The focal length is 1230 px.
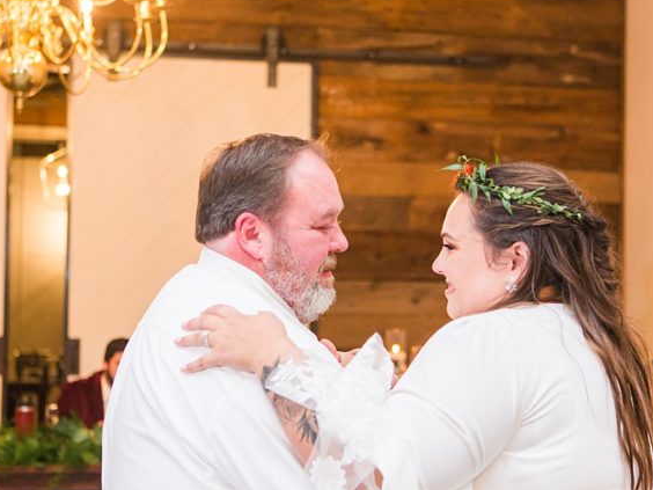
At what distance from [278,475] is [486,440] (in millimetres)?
329

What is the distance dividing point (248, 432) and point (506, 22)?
319 inches

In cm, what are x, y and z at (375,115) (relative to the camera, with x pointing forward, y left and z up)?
(935, -38, 99)

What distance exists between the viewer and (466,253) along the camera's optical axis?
1991 mm

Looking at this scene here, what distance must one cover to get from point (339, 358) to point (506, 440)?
2.31 ft

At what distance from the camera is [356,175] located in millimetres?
9293

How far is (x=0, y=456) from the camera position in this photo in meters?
5.63

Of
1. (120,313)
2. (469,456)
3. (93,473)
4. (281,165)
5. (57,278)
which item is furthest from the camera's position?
(57,278)

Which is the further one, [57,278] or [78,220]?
[57,278]

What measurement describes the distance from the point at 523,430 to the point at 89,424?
5.42m

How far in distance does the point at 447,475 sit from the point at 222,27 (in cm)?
781

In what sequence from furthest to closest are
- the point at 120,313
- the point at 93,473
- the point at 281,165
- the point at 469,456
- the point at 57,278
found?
the point at 57,278
the point at 120,313
the point at 93,473
the point at 281,165
the point at 469,456

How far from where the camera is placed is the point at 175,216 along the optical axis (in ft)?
30.1

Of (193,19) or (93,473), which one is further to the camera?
(193,19)

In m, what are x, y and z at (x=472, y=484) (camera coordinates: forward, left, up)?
(1.80, -0.22, -0.35)

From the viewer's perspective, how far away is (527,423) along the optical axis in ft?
5.86

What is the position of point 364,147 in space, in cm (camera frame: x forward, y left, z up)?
(932, -29, 74)

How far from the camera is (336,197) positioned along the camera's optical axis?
7.21ft

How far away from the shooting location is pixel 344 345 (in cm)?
919

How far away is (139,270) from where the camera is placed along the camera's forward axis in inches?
358

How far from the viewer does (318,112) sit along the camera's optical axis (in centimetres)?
930

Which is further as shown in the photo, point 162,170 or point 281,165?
point 162,170

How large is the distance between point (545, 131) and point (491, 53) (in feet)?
2.43
